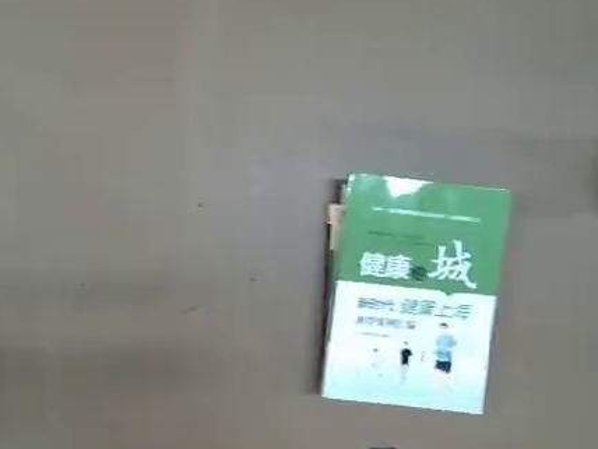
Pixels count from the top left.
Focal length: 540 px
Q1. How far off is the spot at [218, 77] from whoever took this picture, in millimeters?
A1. I'd say 598 mm.

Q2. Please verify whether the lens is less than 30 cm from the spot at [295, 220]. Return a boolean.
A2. false

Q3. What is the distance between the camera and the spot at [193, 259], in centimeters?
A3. About 59.3 cm from the camera.

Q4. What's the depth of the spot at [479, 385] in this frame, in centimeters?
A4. About 59.2 cm from the camera.

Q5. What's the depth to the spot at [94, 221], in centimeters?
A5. It's 57.9 cm away.

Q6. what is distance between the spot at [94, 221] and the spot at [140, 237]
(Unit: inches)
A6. My estimate is 2.1 in.

